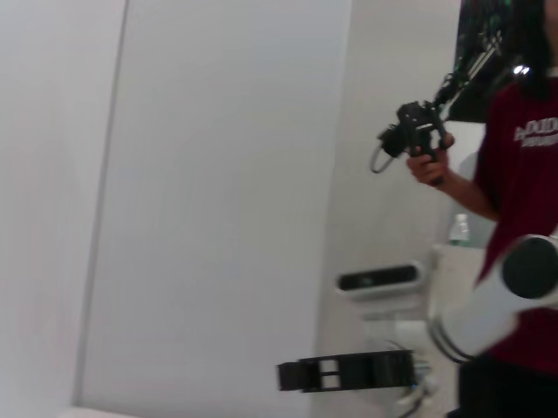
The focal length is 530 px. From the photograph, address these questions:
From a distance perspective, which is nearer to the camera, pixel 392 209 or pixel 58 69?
pixel 58 69

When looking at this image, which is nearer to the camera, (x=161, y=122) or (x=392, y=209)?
(x=161, y=122)

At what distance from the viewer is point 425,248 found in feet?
5.528

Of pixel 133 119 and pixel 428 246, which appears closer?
pixel 133 119

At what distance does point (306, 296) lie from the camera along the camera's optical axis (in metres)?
0.918

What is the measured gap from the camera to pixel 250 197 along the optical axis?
2.983ft

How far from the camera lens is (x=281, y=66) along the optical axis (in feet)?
2.994

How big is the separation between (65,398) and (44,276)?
9.30 inches

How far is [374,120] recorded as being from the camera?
1.768 m

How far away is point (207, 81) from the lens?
911 millimetres

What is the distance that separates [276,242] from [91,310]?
13.14 inches

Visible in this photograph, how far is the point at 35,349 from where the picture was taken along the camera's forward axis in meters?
0.770

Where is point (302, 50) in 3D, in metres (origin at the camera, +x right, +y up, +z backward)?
(0.050, 0.278, -0.914)

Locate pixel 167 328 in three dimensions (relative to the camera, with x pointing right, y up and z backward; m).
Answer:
(-0.180, -0.200, -0.909)

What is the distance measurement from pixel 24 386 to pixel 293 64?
648 mm

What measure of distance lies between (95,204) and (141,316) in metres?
0.206

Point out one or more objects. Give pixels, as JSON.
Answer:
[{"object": "red shirt", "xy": [523, 166]}]

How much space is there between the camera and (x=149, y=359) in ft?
2.978
